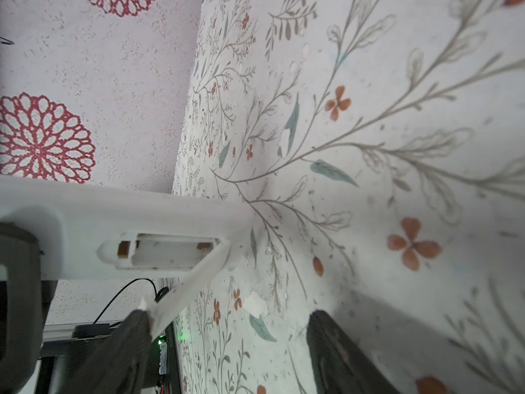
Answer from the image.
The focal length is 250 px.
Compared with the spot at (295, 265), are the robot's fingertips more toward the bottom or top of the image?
bottom
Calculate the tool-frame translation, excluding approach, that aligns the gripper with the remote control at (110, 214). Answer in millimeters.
54mm left; 25mm up
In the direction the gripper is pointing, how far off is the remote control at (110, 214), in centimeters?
about 3.4cm
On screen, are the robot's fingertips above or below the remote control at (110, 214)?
below
